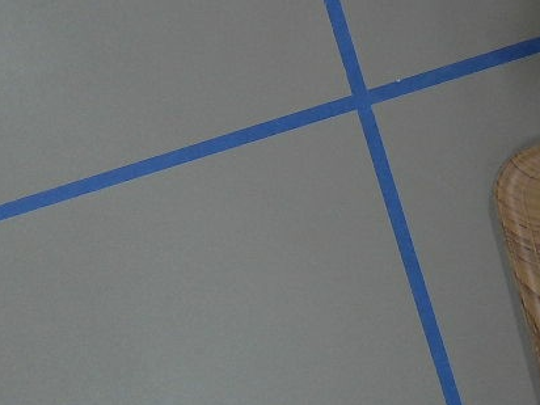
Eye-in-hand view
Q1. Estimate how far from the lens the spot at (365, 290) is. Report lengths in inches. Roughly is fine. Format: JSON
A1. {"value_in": 16}

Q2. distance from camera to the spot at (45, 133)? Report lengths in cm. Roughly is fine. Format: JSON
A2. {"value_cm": 42}

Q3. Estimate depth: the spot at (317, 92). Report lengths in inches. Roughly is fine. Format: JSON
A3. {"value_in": 16}

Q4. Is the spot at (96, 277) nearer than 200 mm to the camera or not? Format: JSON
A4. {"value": false}

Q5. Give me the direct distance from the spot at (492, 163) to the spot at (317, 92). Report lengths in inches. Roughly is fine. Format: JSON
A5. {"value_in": 5}

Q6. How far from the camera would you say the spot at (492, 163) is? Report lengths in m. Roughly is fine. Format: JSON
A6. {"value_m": 0.40}

